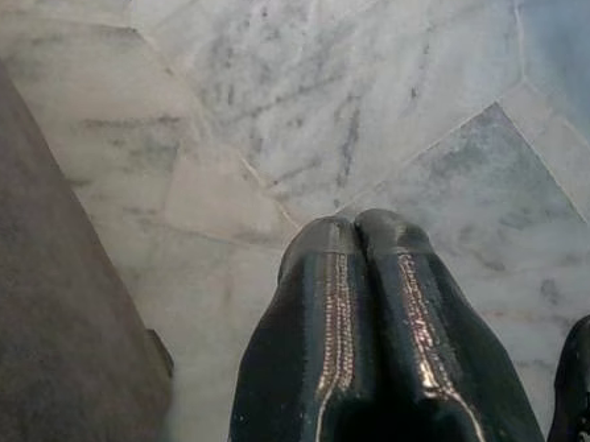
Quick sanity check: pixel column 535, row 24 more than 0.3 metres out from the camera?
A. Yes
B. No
A. Yes
